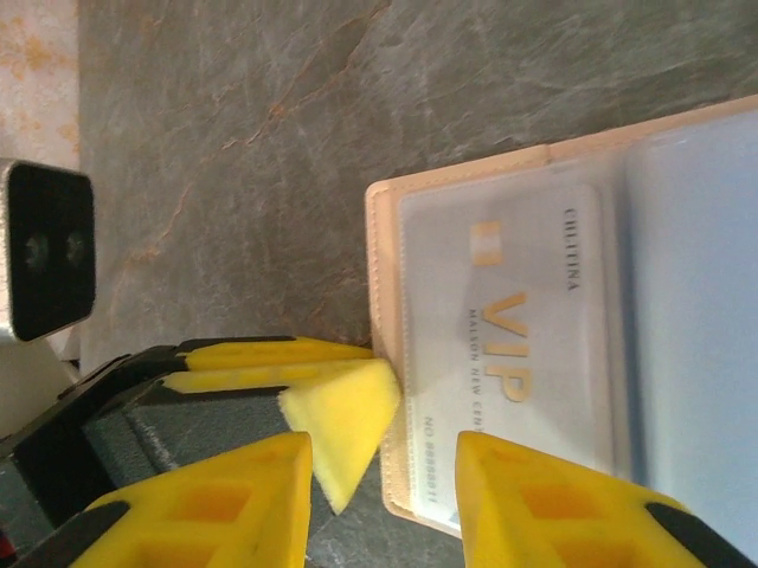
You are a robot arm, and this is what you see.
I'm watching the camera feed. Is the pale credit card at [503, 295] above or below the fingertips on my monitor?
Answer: Above
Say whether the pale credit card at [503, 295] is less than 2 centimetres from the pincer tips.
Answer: No
